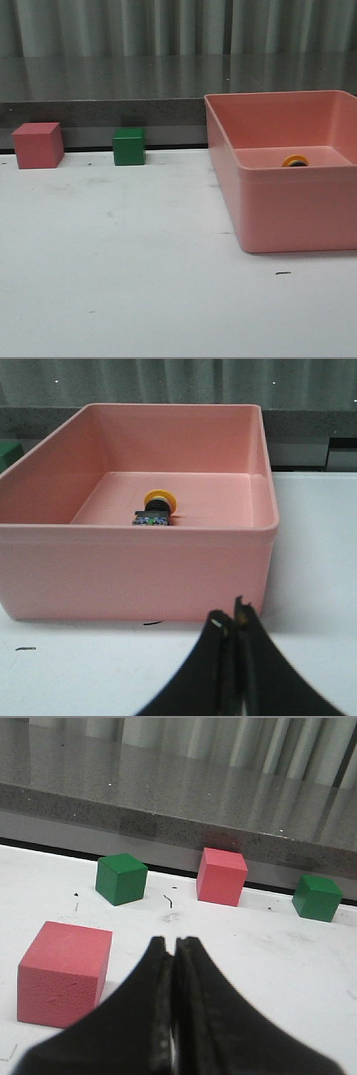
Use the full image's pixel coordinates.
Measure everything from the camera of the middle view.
Depth-wise, along the approach, the pink bin at column 129, row 575 lies in front of the fingers by 16.3 cm.
To center on the pink bin at column 129, row 575, the arm must translate left.
Looking down the gripper's axis, the fingertips are behind the yellow-capped button at column 158, row 507 by 31.0 cm.
